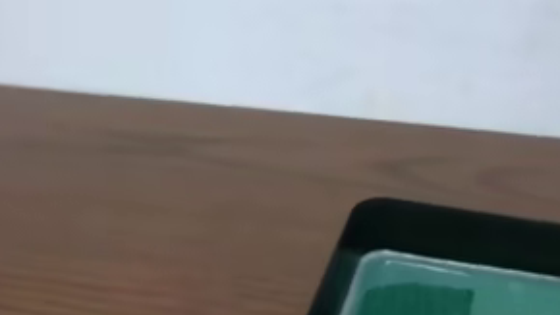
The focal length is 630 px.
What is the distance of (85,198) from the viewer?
19.28 inches

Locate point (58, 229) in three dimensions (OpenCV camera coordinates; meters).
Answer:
(-0.150, 0.050, 0.451)

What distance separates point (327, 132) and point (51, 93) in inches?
11.47

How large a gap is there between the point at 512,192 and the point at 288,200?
0.597 feet

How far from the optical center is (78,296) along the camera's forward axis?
0.383 m

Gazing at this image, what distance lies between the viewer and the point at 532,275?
0.377m

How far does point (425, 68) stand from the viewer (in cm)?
58.1

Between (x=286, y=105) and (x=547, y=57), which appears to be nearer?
(x=547, y=57)

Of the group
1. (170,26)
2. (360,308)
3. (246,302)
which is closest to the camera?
(360,308)

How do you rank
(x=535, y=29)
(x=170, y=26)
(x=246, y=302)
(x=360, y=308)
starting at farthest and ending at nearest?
(x=170, y=26), (x=535, y=29), (x=246, y=302), (x=360, y=308)

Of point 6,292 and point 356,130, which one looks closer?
point 6,292

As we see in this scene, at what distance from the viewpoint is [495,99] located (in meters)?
0.579

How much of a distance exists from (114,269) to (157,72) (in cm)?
28.7

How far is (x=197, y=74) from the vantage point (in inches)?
25.20

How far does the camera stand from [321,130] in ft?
1.958

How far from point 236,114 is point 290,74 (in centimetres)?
6.6

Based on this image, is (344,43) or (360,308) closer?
(360,308)

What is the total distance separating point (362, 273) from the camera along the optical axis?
389 mm

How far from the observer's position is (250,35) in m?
0.608

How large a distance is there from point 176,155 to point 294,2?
173 millimetres

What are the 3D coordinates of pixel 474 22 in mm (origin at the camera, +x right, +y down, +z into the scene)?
(172, -120, 552)

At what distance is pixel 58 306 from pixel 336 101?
33.4 cm

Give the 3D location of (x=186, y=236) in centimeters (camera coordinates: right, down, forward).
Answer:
(-6.3, 5.5, 44.1)
